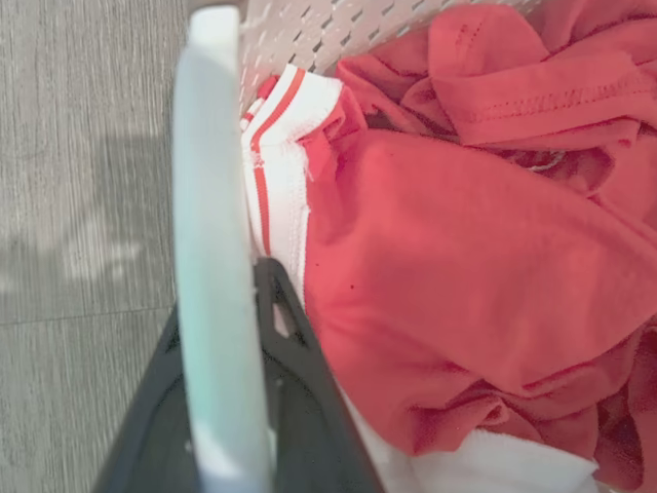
Query: the camera and the surface at (67, 293) less than 50 centimetres apart?
Result: yes
Query: Which is more close to camera, the surface at (344, 54) or the surface at (66, 397)?
Result: the surface at (344, 54)
Query: I'd like to know which is nearer the camera: the surface at (282, 25) or the surface at (21, 244).
Result: the surface at (282, 25)
Query: Pick the farther one: the surface at (607, 476) or the surface at (413, 308).
Result: the surface at (607, 476)
